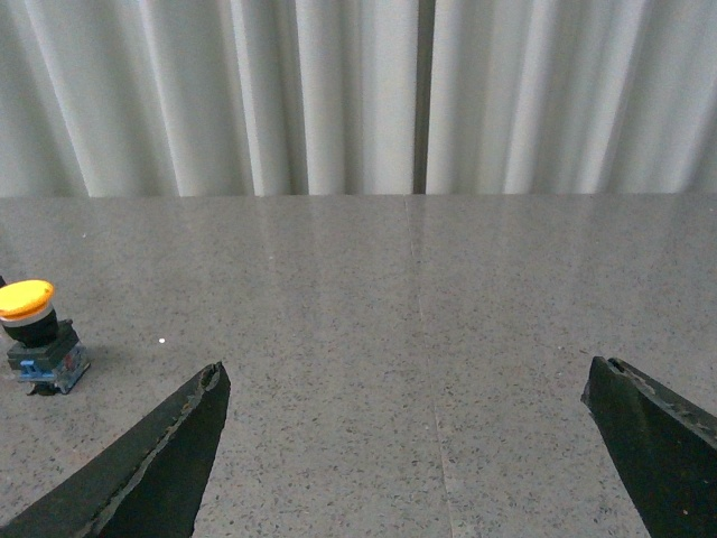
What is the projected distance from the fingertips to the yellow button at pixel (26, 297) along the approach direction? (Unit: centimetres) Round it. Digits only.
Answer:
17
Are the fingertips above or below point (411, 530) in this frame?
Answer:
above
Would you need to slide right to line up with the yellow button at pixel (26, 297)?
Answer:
no
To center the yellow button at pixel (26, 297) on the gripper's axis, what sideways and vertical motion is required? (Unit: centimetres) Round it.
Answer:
left by 23, down by 9
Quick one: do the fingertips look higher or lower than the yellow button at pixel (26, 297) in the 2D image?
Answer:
lower
